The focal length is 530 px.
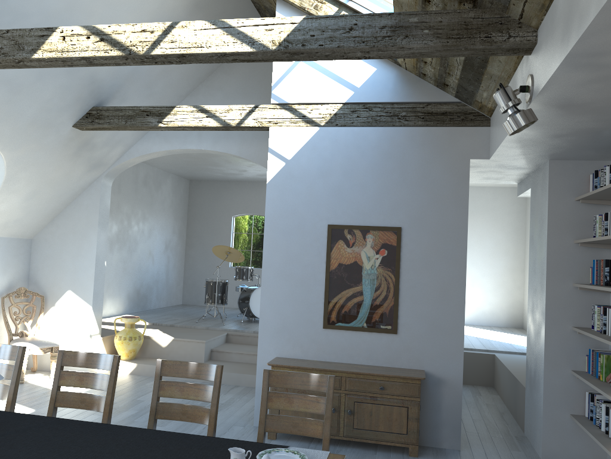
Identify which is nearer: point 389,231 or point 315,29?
point 315,29

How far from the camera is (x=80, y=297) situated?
7284 mm

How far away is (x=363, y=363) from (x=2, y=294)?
4.93m

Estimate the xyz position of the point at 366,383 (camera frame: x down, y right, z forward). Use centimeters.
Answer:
(142, 56, 487)

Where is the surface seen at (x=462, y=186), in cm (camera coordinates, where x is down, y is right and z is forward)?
(-42, 152, 514)

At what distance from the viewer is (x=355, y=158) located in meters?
5.37

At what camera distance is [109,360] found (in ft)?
11.9

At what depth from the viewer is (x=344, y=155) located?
539 cm

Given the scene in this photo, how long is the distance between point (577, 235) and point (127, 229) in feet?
25.5

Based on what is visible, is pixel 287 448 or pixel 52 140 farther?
pixel 52 140

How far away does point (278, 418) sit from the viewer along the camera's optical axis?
3.34 metres

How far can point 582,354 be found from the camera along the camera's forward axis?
4.84 m

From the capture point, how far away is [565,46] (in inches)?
101

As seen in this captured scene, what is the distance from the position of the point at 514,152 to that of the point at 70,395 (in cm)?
410

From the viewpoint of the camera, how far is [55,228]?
24.4 feet

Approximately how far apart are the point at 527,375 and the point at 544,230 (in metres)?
1.61

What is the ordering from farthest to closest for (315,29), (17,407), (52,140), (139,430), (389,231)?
(52,140), (17,407), (389,231), (315,29), (139,430)

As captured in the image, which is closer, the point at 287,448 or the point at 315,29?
the point at 287,448

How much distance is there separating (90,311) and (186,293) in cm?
524

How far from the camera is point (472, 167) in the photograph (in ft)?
18.3

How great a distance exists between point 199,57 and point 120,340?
197 inches

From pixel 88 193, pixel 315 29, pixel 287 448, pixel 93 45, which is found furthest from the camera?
pixel 88 193

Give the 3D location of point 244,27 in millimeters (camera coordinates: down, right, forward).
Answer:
(-1367, -414, 3583)
